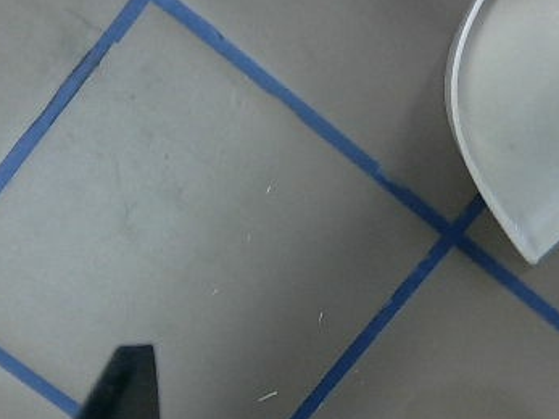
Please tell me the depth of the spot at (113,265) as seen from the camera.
18.4 inches
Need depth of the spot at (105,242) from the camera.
18.4 inches
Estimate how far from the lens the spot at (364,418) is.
18.9 inches
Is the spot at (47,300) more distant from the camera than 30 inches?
no
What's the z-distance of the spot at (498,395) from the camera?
18.9 inches
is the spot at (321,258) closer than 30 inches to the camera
yes
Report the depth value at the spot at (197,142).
18.1 inches
